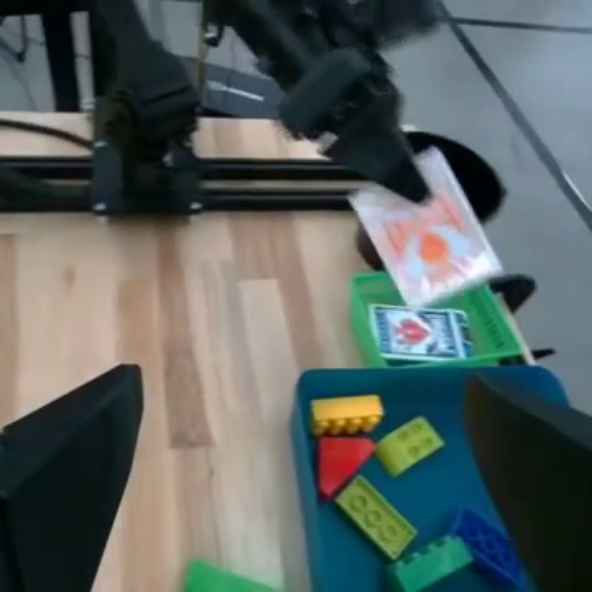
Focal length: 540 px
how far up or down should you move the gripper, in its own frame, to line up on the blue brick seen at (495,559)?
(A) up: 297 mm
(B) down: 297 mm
B
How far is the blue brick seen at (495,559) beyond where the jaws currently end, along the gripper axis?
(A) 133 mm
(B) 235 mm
B
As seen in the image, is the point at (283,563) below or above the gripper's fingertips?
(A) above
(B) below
B
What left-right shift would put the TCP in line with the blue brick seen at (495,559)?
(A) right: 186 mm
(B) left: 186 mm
A
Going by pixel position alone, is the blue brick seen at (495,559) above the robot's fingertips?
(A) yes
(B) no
B
